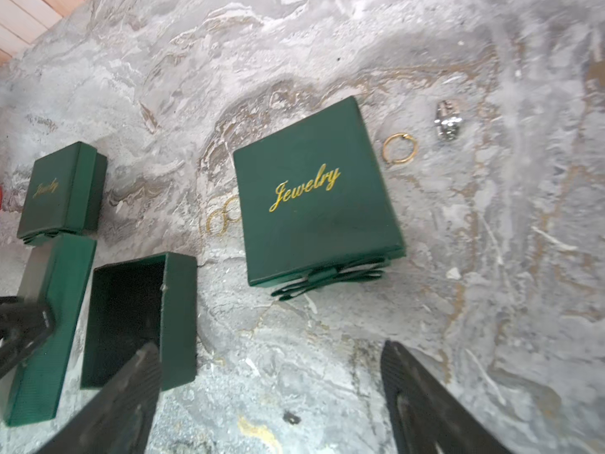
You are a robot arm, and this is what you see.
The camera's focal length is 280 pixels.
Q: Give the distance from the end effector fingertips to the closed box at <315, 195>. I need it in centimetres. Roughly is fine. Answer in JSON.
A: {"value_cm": 9}
